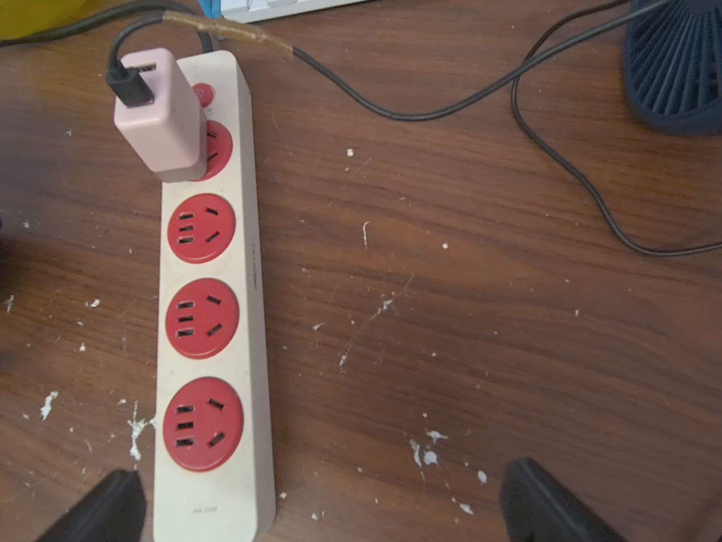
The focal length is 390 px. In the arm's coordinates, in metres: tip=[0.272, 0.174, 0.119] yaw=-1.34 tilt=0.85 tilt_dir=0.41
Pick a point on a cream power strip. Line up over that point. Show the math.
Cream power strip: at (216, 488)
Going straight down, the gripper lands at: (353, 456)
Offset right in the image ≈ -0.052 m
Offset up in the image ≈ -0.010 m
Image right, in the arm's axes = (cos(yaw), sin(yaw)) = (cos(-1.34), sin(-1.34)) = (0.229, -0.973)
Image up, in the arm's axes = (-sin(yaw), cos(yaw)) = (0.973, 0.229)
Move = offset right × image right + offset up × image up = -0.052 × (0.229, -0.973) + (-0.010) × (0.973, 0.229) = (-0.022, 0.048) m
Goal = tip + move = (0.272, 0.174) + (-0.022, 0.048) = (0.250, 0.222) m
Distance to move = √((-0.022)² + 0.048²) = 0.053 m
Lined up to begin with (within 0.02 m)? 0.053 ≥ 0.02, so no
